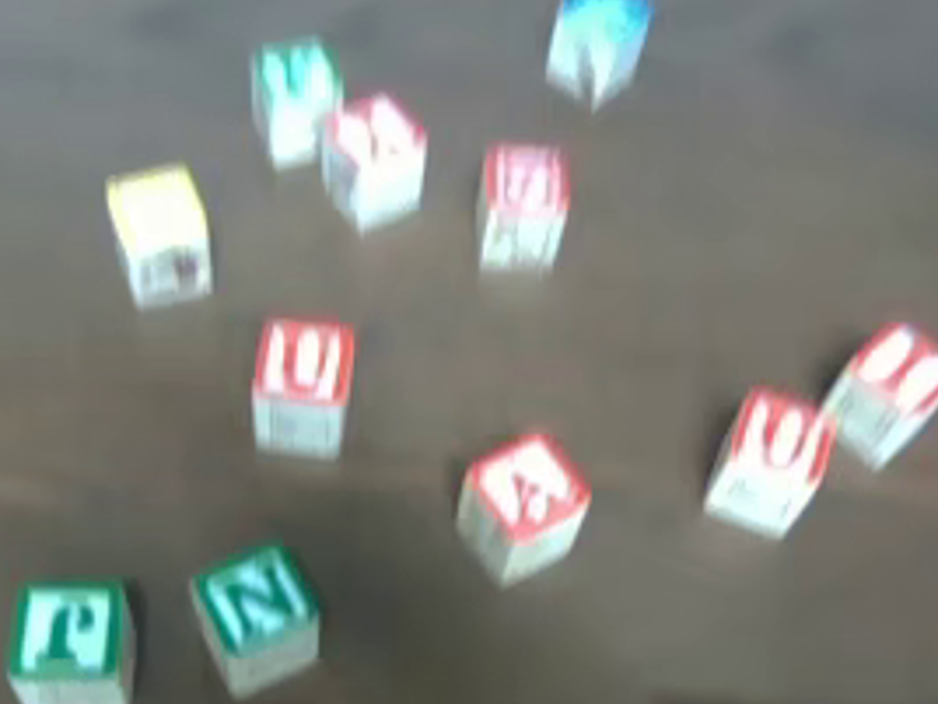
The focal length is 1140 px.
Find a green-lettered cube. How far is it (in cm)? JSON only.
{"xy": [64, 649], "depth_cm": 31.7}
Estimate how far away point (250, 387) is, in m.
0.404
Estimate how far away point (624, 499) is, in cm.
39.2
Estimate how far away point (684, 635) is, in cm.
36.7
